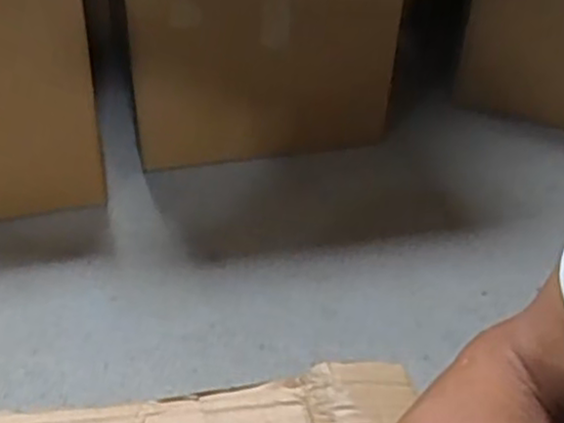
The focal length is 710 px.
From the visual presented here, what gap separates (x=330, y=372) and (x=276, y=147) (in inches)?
37.46

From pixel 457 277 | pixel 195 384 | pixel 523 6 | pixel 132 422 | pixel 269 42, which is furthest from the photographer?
pixel 523 6

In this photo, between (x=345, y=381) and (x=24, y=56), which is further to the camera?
(x=24, y=56)

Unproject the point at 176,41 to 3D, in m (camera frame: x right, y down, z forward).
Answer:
(-0.174, -0.280, 1.138)

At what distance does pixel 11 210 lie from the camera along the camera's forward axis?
105.6cm

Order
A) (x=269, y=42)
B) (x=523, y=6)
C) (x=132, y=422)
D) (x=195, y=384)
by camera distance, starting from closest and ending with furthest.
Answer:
(x=132, y=422)
(x=195, y=384)
(x=269, y=42)
(x=523, y=6)

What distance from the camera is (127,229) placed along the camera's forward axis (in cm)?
107.2

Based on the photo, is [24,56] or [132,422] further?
[24,56]

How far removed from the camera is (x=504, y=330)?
42.2 centimetres

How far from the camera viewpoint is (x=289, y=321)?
935mm

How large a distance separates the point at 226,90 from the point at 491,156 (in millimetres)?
474

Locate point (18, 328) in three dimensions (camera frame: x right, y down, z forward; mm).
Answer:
(-347, 155, 904)

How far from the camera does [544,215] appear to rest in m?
1.132

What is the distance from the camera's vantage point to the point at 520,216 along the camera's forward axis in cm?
115.2

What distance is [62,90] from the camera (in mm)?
977

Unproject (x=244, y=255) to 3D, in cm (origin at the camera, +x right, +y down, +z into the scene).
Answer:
(-5.5, 6.3, 101.9)

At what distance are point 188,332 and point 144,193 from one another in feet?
1.005

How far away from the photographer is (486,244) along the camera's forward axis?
1066 mm

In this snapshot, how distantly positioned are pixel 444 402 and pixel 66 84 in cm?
75.5

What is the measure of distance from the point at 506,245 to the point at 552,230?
75 millimetres

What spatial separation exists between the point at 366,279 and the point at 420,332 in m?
0.104

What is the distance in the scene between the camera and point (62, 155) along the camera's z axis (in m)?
1.037
